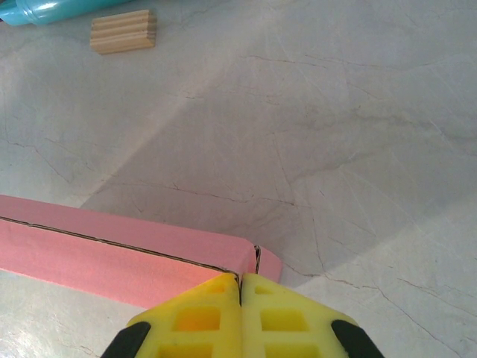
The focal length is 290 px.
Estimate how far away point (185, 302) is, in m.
0.07
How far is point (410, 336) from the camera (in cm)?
19.6
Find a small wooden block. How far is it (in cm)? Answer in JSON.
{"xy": [128, 31], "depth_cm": 26.2}
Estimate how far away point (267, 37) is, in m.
0.24
